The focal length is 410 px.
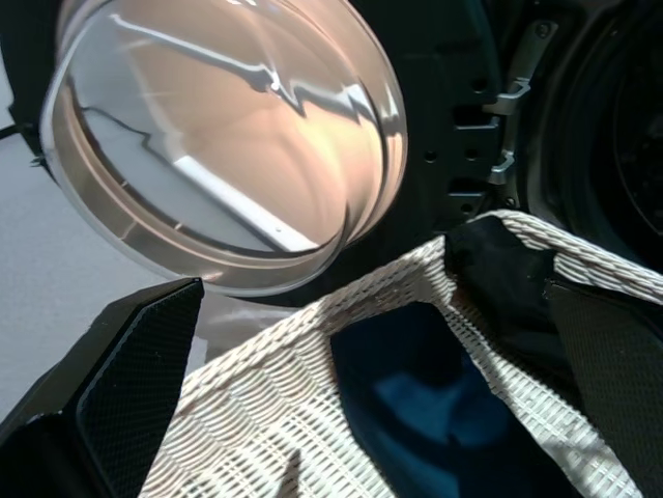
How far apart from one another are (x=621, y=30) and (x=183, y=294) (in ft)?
0.957

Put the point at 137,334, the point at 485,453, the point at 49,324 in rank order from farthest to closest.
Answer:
the point at 49,324
the point at 485,453
the point at 137,334

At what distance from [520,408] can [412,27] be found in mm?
256

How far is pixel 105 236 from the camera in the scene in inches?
13.66

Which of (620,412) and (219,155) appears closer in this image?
(620,412)

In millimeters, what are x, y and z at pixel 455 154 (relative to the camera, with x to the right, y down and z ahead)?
(97, -76, 309)

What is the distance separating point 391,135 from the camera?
29.4 cm

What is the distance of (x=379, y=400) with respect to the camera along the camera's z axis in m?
0.258

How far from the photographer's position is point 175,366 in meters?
0.094

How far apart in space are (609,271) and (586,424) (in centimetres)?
12.2

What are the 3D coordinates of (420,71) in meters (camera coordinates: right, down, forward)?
(0.062, -0.123, 0.271)

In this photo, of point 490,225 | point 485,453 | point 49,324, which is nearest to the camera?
point 485,453

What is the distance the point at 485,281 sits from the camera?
306 millimetres

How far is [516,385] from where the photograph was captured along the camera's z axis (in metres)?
0.276

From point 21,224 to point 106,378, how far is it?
1.086 m

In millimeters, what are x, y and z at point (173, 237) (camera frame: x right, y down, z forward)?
(-142, -15, 369)

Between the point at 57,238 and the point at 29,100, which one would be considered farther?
the point at 57,238

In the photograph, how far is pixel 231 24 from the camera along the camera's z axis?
0.808 ft

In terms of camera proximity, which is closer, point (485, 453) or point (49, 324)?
point (485, 453)

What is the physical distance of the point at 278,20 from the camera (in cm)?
24.5

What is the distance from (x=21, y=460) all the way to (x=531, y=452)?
0.849ft

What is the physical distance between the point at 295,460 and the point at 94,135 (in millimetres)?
277

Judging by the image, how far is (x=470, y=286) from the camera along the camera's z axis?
315mm
